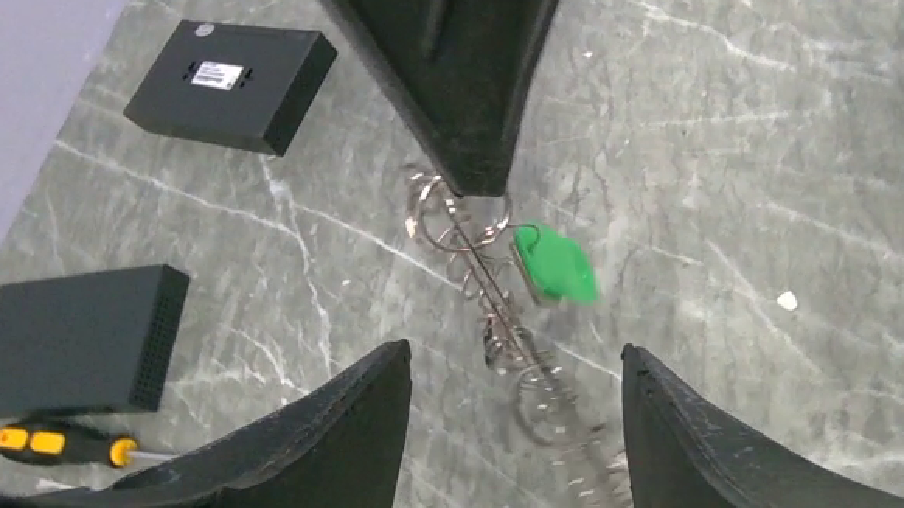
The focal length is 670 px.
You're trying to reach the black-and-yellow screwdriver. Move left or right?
Left.
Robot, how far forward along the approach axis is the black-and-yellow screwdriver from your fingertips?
Approximately 10.7 cm.
